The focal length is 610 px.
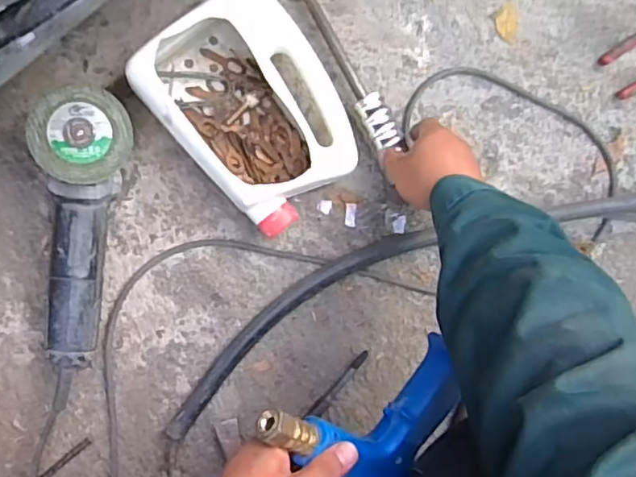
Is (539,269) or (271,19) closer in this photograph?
(539,269)

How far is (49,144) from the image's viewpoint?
59.8 centimetres

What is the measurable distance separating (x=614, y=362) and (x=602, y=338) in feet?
0.056

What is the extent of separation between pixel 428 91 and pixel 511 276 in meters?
0.377

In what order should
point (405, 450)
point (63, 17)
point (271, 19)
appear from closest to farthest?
point (63, 17) → point (405, 450) → point (271, 19)

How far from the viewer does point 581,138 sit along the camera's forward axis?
2.484 ft

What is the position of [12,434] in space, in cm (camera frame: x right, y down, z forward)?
(-34.0, 21.9, 67.0)

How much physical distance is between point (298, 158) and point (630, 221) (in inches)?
16.59

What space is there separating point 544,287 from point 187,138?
38.6 cm

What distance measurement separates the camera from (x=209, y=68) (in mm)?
702

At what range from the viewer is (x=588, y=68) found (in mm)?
767

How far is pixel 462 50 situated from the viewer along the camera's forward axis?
0.746 m

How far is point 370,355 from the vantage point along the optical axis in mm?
714

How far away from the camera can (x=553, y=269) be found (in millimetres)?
413

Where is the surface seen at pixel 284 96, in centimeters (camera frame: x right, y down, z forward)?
(-3.5, -14.7, 64.2)

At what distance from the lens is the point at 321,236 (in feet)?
2.339

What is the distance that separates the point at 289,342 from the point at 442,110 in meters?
0.331

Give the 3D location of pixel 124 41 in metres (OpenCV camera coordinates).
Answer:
(-0.220, -0.223, 0.708)

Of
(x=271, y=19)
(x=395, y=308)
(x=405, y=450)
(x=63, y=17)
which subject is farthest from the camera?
(x=395, y=308)

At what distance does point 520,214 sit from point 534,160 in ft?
0.991

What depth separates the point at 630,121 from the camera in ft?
2.526

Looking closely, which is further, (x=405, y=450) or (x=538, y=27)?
(x=538, y=27)
